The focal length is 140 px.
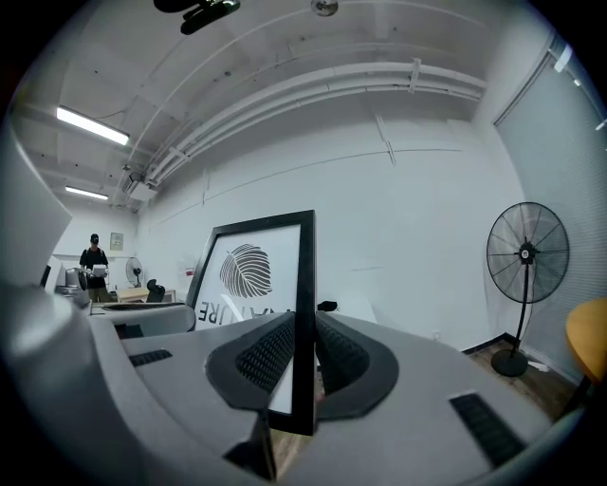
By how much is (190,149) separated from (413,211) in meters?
2.834

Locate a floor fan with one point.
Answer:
[526, 276]

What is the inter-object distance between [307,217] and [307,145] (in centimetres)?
168.3

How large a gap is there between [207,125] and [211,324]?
216.1cm

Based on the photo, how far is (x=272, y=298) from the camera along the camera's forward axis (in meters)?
0.125

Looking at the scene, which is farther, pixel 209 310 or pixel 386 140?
pixel 386 140

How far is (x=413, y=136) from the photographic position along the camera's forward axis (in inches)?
43.65

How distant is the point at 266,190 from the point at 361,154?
1088 millimetres

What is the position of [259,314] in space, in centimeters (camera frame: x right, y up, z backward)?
(-4.3, -6.8, -12.2)

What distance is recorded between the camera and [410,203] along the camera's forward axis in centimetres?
110.5

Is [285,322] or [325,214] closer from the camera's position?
[285,322]

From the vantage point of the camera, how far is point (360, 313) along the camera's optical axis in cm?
98.3

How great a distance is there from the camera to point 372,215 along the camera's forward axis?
120.3 cm

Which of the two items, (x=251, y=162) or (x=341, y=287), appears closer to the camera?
(x=341, y=287)

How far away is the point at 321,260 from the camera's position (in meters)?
1.307

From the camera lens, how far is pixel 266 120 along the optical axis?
169.1cm

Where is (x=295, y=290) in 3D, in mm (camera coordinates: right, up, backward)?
(-9, -44, -123)

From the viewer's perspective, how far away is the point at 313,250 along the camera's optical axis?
0.442 feet

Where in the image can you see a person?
[94,262]
